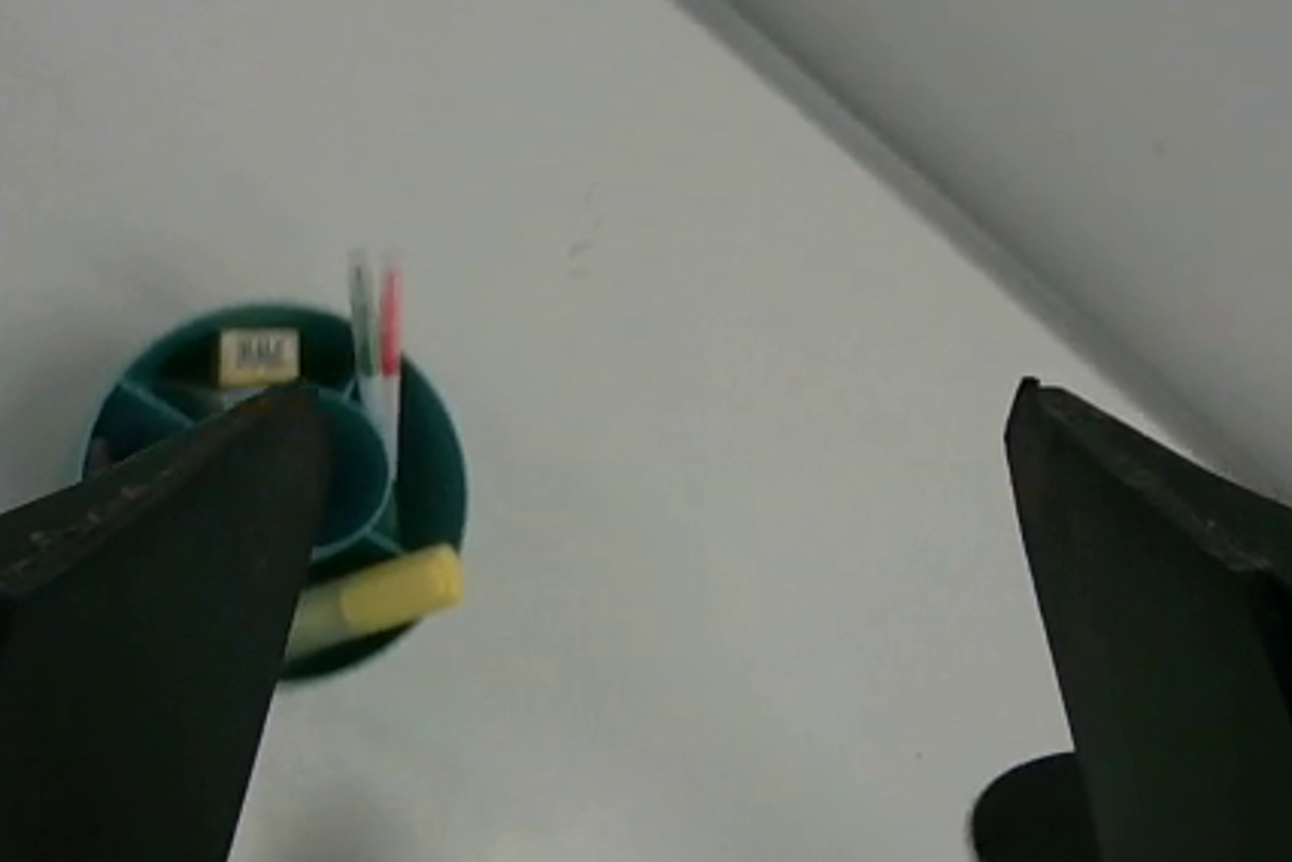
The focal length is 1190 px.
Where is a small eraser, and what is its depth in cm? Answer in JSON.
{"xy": [259, 356], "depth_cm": 48.1}
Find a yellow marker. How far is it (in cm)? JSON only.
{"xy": [420, 584], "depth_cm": 45.4}
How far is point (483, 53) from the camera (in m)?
0.709
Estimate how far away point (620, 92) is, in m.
0.764
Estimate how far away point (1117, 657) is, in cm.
11.3
